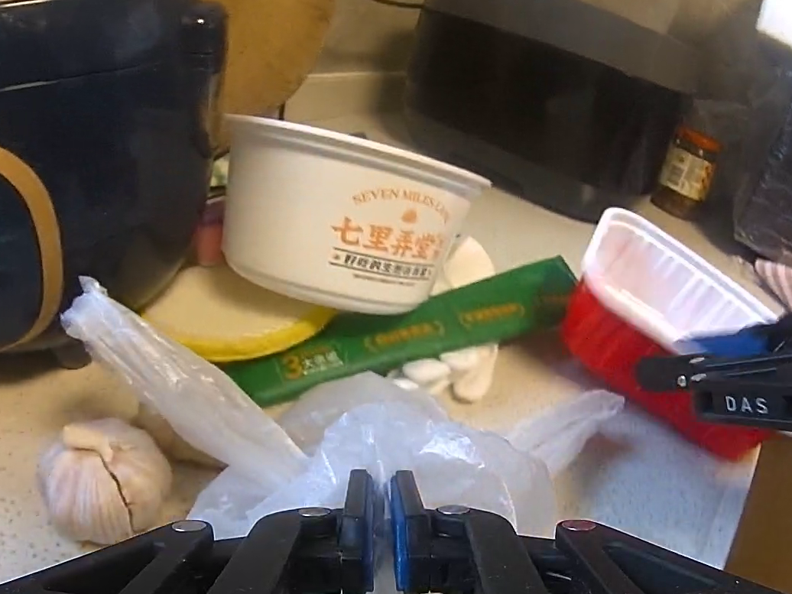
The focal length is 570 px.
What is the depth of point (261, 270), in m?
0.267
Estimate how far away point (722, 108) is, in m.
0.689
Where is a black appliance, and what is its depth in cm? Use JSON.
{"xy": [540, 91], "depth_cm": 53.2}
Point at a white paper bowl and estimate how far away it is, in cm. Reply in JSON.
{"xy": [332, 219], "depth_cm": 24.8}
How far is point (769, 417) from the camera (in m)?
0.185
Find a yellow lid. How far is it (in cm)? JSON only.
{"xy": [225, 319], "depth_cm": 28.7}
